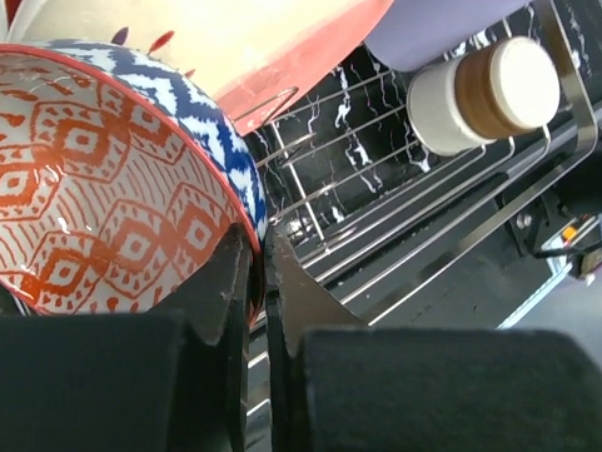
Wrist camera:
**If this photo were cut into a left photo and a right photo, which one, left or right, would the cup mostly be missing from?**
Left.

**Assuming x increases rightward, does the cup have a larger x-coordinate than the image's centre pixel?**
Yes.

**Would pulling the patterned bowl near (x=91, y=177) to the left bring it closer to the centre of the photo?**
No.

